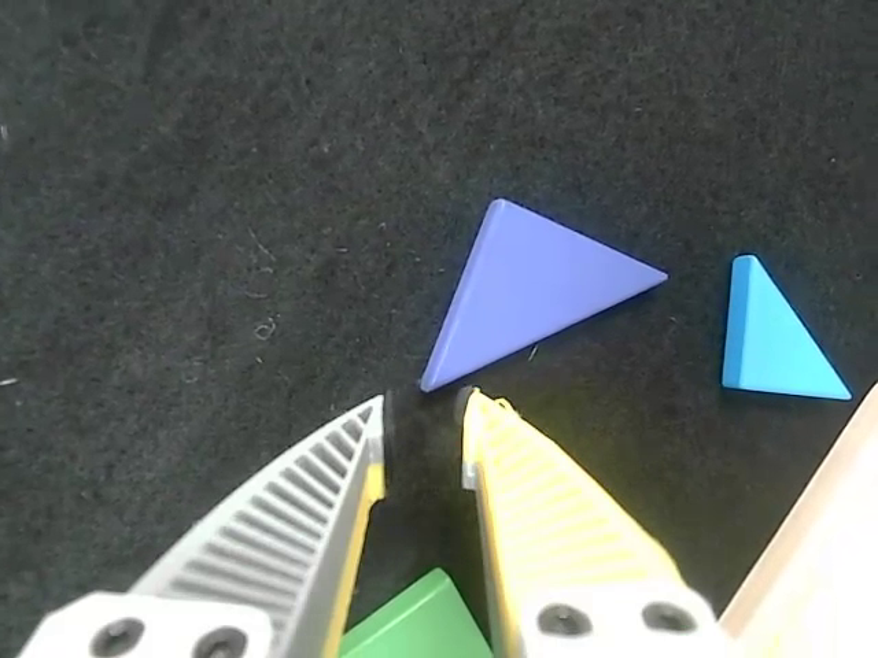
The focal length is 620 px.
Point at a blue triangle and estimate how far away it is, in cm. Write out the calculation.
Location: (538, 277)
Edges: (487, 212), (545, 336)
Span in the image = sqrt((545 - 487)^2 + (336 - 212)^2) = 137 px
True span: about 3.3 cm
Depth = focal length * true span / span in the image = 620 * 3.3 / 137 = 14.9 cm
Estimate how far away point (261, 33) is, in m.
0.144
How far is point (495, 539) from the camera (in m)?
0.096
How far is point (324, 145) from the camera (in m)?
0.146
